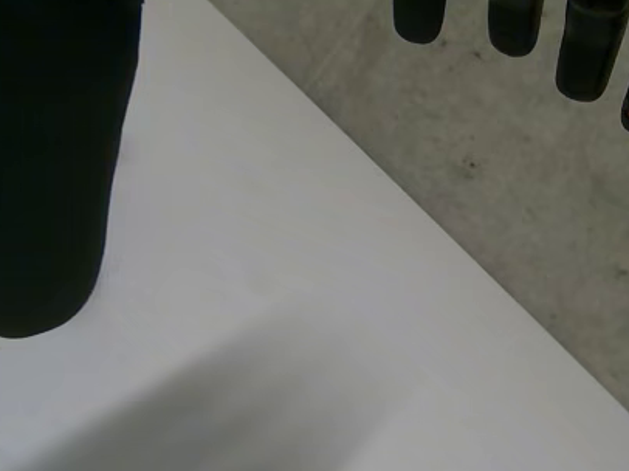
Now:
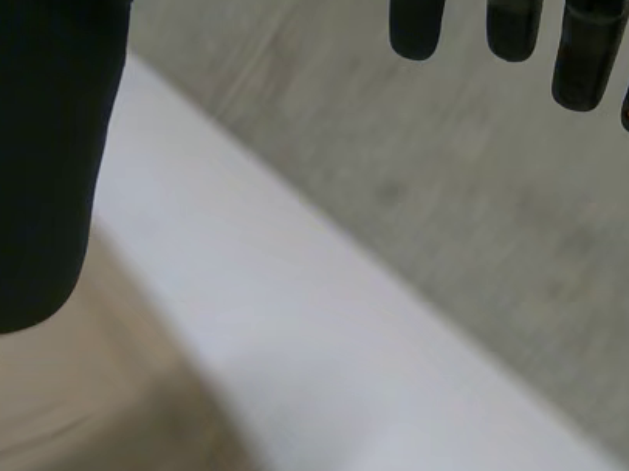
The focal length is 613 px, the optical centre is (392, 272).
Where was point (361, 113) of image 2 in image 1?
[444, 93]
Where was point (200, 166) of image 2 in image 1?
[290, 135]
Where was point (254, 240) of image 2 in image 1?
[337, 207]
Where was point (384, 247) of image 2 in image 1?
[456, 222]
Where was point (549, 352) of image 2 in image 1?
[607, 335]
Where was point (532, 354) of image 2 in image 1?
[590, 335]
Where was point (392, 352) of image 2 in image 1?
[457, 321]
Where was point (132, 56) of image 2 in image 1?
[232, 28]
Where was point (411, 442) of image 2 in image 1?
[472, 403]
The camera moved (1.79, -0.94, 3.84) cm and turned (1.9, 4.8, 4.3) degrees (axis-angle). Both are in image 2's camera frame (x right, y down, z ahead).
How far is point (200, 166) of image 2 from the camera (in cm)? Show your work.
Same point in image 1: (290, 135)
Lens distortion: small
With the camera's turn undone = (290, 135) rotated by (-1.9, -4.8, -4.3) degrees = (228, 164)
Shift in x = 228 - 200 = 28 px
Pixels from centre = 228 - 392 = -164 px
Depth = (focal length × move right - pixels from centre × move ahead) / shift = (613 × 1.79 - (-164) × 3.84) / 28 = (1097.27 - (-629.76)) / 28 = 1727.03 / 28 = 61.7 cm
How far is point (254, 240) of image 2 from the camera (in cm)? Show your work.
Same point in image 1: (337, 207)
Lens distortion: small
With the camera's turn undone = (337, 207) rotated by (-1.9, -4.8, -4.3) degrees = (281, 233)
Shift in x = 281 - 254 = 27 px
Pixels from centre = 281 - 392 = -111 px
Depth = (focal length × move right - pixels from centre × move ahead) / shift = (613 × 1.79 - (-111) × 3.84) / 27 = (1097.27 - (-426.24)) / 27 = 1523.51 / 27 = 56.4 cm
